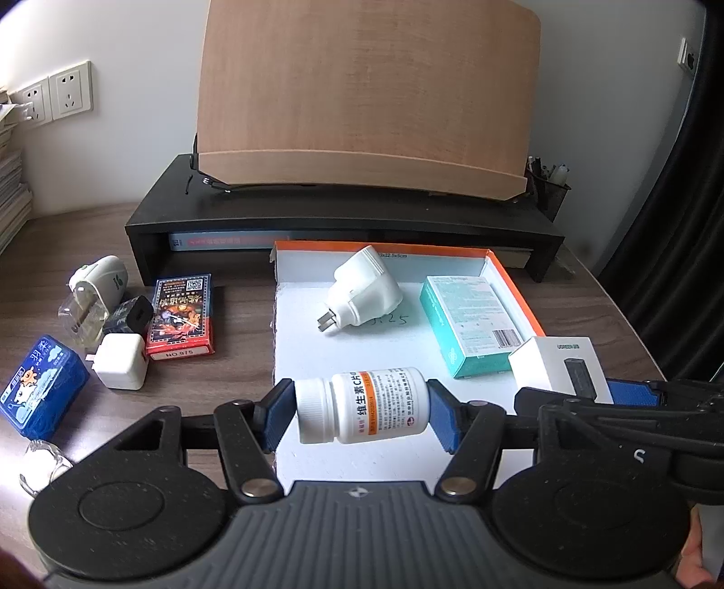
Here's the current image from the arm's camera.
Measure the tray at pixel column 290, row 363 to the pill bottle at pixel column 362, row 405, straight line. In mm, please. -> The tray at pixel column 290, row 363 and the pill bottle at pixel column 362, row 405 are 151 mm apart.
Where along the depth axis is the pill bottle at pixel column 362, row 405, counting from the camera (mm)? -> The distance between the lens and the pill bottle at pixel column 362, row 405 is 128 mm.
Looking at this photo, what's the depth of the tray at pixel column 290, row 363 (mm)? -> Seen from the camera, the tray at pixel column 290, row 363 lies at a depth of 267 mm.
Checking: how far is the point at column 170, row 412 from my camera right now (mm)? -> Measured from the camera, the point at column 170, row 412 is 88 mm away.
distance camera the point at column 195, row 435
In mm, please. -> The point at column 195, row 435 is at a depth of 89 mm.
